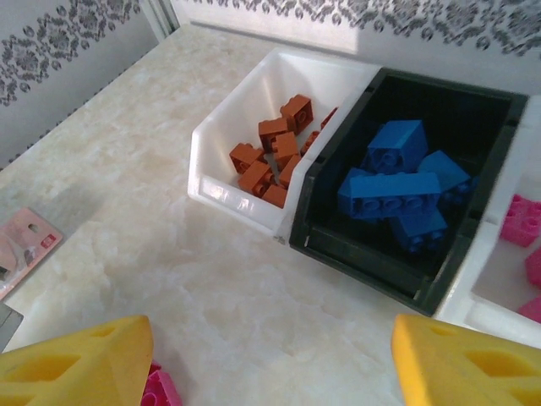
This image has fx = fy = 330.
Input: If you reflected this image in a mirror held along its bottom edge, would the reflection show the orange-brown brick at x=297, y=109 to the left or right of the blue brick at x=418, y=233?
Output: left
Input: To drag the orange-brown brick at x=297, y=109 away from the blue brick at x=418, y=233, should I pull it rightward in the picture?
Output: no
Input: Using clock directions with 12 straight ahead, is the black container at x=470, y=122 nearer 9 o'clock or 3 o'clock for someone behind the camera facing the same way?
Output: 3 o'clock
